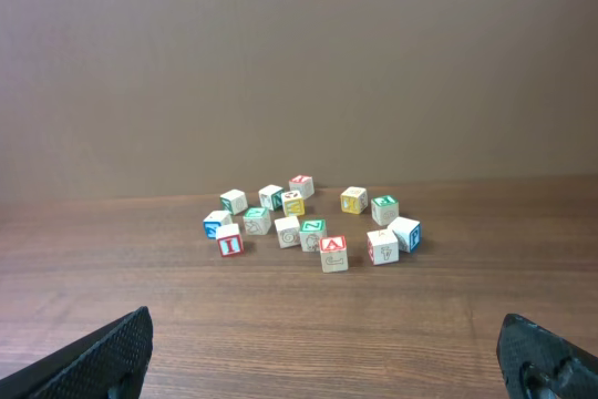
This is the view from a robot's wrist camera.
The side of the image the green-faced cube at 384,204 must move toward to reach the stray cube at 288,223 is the left.
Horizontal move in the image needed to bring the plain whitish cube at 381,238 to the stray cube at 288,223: left.
